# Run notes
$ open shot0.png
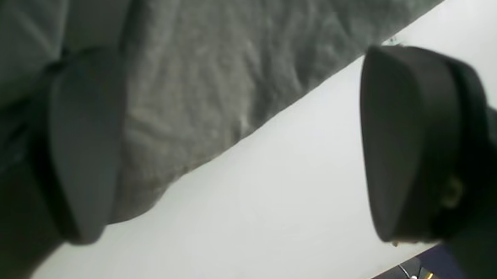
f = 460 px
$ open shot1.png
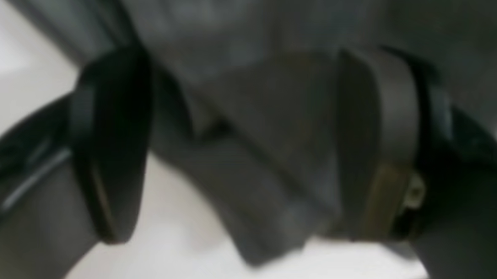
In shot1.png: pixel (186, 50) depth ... 0.11 meters
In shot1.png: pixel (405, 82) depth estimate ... 0.08 meters
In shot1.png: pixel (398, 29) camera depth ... 0.11 meters
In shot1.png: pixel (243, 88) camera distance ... 0.11 meters
